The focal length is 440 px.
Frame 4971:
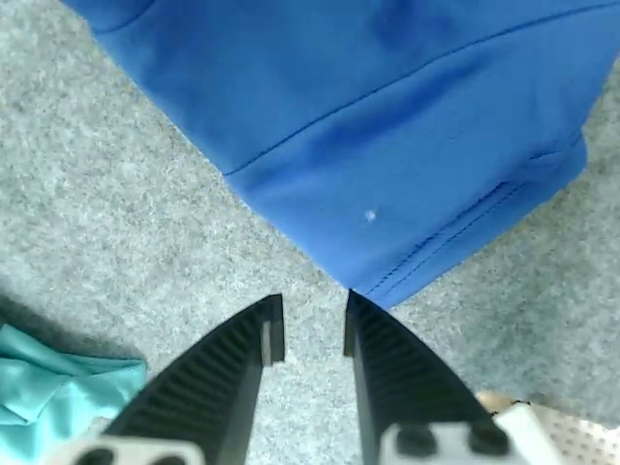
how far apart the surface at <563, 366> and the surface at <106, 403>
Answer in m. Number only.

0.220

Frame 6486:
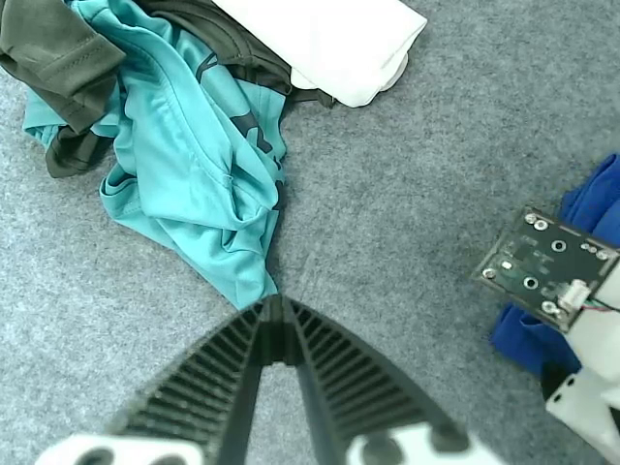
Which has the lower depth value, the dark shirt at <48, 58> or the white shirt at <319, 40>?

dark shirt

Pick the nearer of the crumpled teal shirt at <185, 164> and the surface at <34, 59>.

surface at <34, 59>

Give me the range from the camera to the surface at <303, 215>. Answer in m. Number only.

0.310

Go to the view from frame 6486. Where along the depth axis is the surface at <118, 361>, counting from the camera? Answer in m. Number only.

0.303

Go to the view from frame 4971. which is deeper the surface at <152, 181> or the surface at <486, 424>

surface at <152, 181>

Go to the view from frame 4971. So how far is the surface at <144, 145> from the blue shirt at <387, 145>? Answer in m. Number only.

0.093

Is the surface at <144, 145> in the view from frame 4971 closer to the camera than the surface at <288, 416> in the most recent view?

yes

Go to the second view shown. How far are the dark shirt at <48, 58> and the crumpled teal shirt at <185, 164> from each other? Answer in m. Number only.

0.091

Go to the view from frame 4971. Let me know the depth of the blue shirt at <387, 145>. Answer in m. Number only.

0.153

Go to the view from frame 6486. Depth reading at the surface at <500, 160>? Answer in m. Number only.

0.309

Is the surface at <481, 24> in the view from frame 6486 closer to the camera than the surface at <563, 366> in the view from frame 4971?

no

